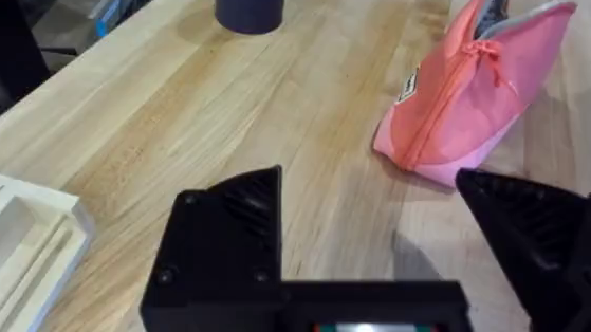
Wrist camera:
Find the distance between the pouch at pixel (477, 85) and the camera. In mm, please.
266 millimeters.
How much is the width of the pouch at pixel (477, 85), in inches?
3.6 inches.
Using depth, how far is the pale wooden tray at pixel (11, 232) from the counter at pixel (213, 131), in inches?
6.0 inches.
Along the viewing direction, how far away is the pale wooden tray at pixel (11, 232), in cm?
22.1 centimeters.
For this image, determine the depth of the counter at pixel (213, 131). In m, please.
0.318 meters.
